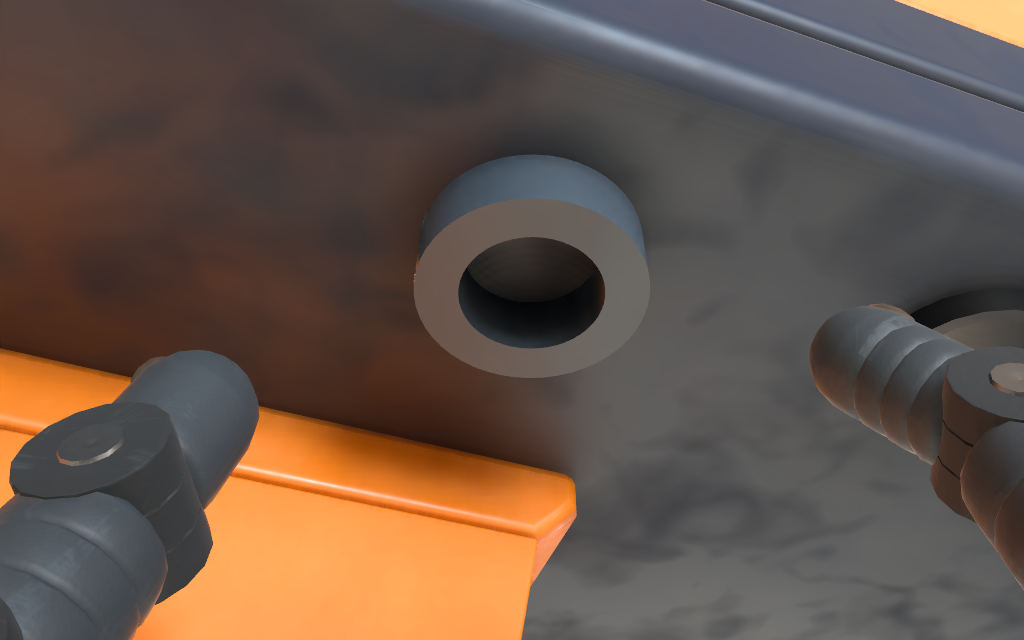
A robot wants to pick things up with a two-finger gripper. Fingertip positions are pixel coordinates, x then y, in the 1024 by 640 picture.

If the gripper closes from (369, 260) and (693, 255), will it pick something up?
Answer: Yes

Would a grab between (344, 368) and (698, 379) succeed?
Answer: No

